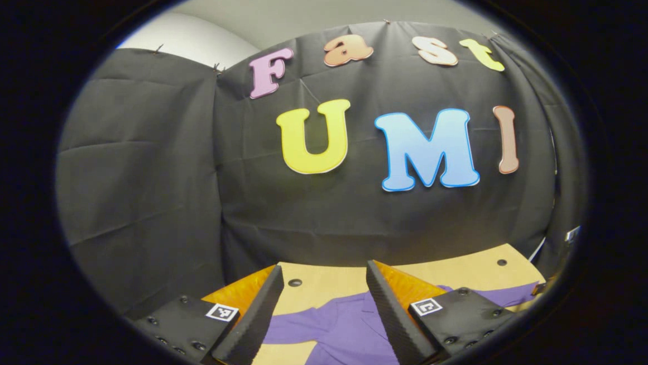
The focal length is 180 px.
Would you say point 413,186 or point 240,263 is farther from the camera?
point 240,263

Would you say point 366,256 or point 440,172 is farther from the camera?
point 366,256

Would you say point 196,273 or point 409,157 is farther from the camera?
point 196,273

